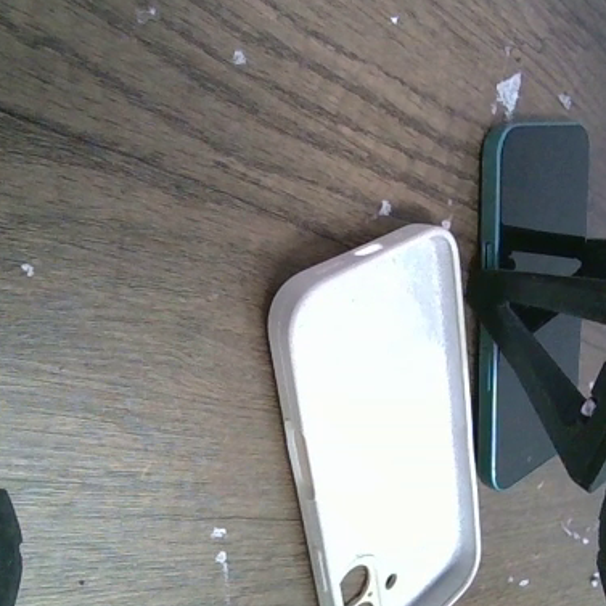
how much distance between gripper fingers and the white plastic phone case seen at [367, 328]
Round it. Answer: About 0.11 m.
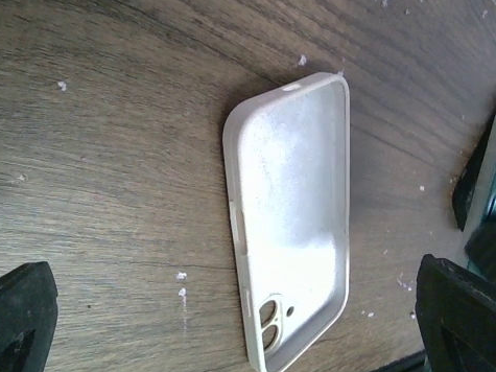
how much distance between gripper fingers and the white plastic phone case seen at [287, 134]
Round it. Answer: About 0.10 m.
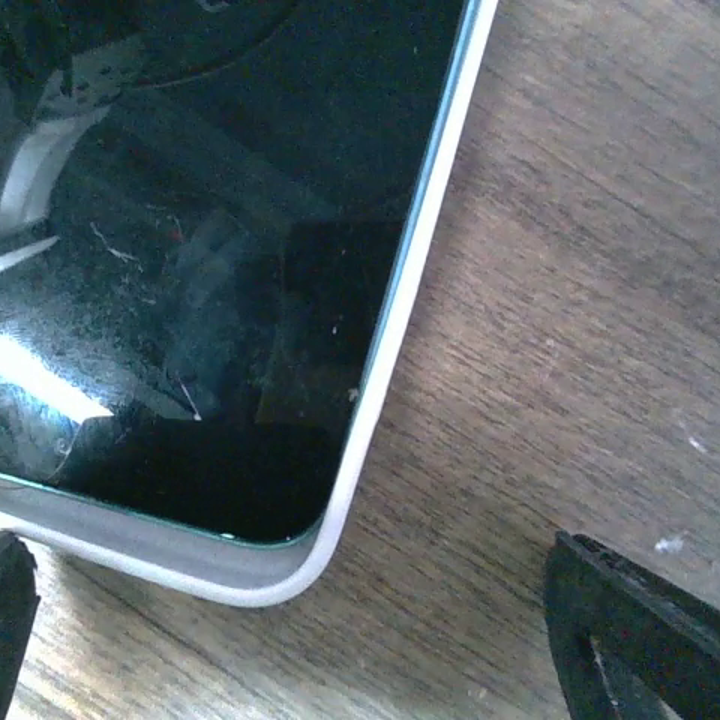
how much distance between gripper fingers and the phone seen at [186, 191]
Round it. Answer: About 0.06 m.
